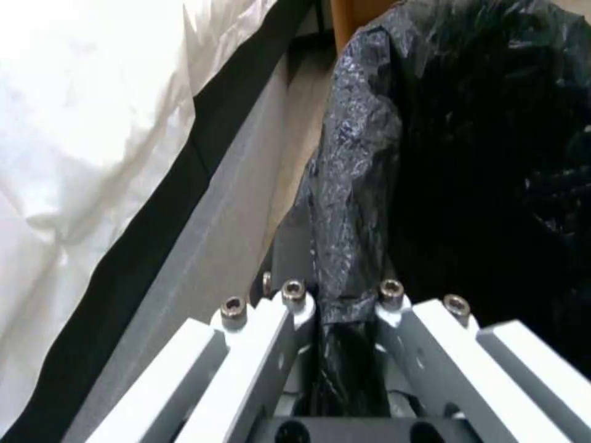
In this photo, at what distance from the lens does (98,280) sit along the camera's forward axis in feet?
1.114

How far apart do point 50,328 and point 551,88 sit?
0.392m

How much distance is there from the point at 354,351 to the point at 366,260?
2.2 cm

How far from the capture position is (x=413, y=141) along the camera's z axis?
164mm

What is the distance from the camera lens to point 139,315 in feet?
1.306

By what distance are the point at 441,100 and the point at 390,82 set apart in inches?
1.49

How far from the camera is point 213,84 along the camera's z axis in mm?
537

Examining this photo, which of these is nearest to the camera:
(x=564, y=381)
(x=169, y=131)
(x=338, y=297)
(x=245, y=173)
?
(x=564, y=381)

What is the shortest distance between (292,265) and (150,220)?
0.363 meters

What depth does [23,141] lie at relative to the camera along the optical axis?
23.0cm

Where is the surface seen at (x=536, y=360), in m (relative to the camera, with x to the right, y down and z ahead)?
(0.057, 0.025, 0.069)

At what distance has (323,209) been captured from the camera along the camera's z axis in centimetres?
10.8

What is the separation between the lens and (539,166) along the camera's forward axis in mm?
166

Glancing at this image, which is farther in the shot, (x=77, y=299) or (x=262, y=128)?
(x=262, y=128)

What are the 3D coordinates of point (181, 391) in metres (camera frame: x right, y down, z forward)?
(-0.027, 0.030, 0.071)

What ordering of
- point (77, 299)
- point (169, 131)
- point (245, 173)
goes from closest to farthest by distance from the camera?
point (77, 299) < point (169, 131) < point (245, 173)

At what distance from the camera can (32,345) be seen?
9.98 inches

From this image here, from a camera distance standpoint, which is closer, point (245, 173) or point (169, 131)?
point (169, 131)

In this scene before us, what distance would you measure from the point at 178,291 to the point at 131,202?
0.131 meters

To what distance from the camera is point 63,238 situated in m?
0.270

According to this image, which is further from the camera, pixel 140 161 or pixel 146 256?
pixel 146 256

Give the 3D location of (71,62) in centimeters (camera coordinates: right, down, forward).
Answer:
(-19.5, -10.4, 25.7)

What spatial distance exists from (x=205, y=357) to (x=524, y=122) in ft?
0.596
